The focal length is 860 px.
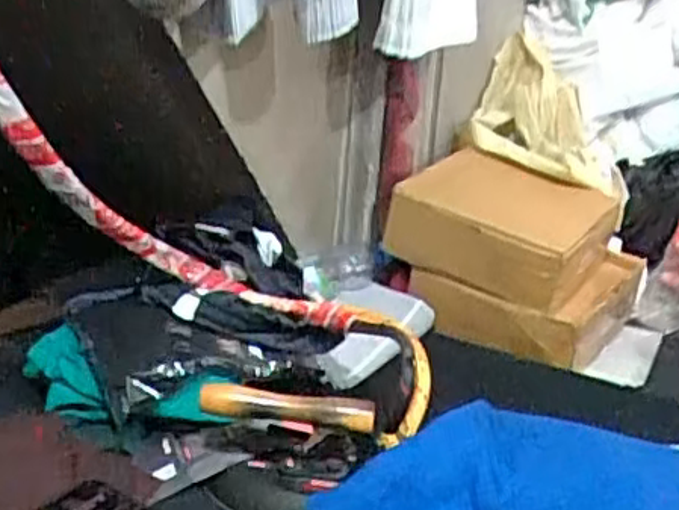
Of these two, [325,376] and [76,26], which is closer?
[76,26]

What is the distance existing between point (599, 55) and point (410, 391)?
2.860 ft

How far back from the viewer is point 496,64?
1.467m

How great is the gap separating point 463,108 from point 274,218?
41.1 centimetres

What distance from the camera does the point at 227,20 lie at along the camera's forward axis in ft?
2.648

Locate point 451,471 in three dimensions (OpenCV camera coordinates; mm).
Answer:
(107, 207, 822)

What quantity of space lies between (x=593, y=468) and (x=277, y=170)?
0.536 meters

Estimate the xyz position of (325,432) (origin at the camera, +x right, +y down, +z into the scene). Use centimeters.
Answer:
(-1.4, 17.8, 86.4)

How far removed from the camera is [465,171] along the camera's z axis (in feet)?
4.069

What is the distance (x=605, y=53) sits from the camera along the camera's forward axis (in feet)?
4.865

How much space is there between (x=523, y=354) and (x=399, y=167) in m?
0.341

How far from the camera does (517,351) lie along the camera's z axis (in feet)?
3.788

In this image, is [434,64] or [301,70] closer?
[301,70]

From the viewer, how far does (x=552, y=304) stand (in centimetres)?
115.6

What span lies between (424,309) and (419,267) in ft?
0.191

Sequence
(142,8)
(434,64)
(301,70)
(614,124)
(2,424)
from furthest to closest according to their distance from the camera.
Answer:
(614,124)
(434,64)
(301,70)
(2,424)
(142,8)

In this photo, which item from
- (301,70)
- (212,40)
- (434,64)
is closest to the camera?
(212,40)

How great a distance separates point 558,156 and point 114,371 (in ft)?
2.422

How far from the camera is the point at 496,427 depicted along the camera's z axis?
2.836 feet

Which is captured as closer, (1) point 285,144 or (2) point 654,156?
(1) point 285,144

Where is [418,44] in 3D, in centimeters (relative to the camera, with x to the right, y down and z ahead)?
(9.6, -25.7, 106.8)

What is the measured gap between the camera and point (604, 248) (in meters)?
1.335

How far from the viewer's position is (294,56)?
0.987 metres
